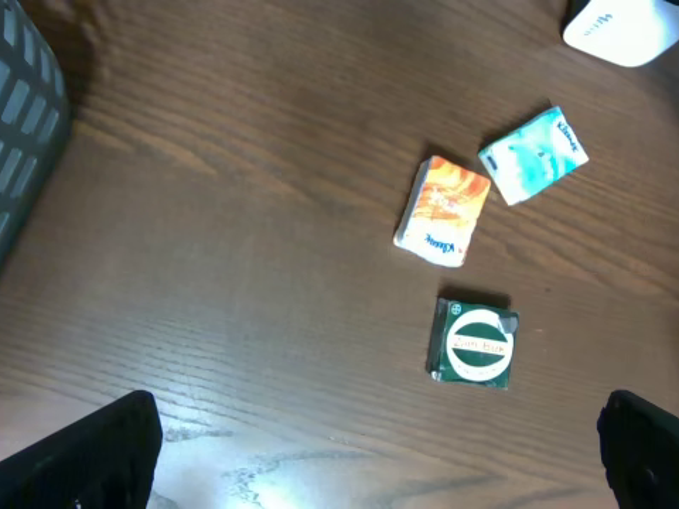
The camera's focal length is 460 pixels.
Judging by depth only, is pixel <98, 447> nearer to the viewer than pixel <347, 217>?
yes
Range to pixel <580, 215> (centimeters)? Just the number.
39.2
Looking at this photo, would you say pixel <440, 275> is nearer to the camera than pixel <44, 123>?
no
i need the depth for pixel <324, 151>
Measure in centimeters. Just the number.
36.2
